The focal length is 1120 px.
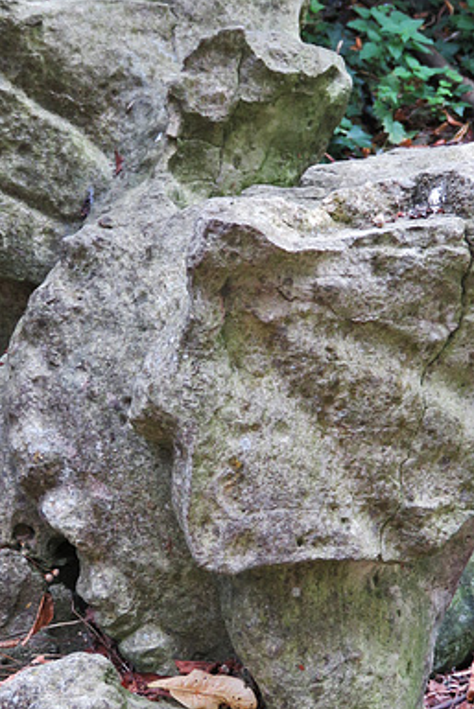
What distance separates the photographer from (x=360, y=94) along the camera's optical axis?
6027 mm

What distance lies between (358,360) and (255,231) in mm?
248

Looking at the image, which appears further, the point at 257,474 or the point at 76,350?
the point at 76,350

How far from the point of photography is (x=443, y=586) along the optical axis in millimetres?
1868

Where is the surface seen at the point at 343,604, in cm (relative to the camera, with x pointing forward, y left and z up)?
(169, -16, -38)

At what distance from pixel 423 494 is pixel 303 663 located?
31 centimetres

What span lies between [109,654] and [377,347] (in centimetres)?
76

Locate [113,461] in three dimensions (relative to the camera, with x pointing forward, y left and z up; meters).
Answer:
(1.89, 0.21, -0.18)

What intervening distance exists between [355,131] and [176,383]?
4153 millimetres

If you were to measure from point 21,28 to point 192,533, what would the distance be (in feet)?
4.13

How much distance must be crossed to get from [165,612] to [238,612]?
0.75 ft

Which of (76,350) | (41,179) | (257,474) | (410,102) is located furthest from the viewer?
(410,102)

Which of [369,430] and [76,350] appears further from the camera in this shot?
[76,350]

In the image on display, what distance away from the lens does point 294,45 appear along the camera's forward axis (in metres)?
2.21

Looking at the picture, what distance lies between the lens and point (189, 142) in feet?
7.25

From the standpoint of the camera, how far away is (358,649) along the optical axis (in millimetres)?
1690

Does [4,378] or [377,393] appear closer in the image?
[377,393]

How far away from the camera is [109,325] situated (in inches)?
77.9

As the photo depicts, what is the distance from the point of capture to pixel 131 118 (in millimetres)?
2416

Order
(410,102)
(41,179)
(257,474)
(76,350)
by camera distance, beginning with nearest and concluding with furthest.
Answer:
(257,474) → (76,350) → (41,179) → (410,102)

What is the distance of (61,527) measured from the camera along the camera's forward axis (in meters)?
1.89

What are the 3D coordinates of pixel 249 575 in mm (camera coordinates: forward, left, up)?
(1684, -19, -334)

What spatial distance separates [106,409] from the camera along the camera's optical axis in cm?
192
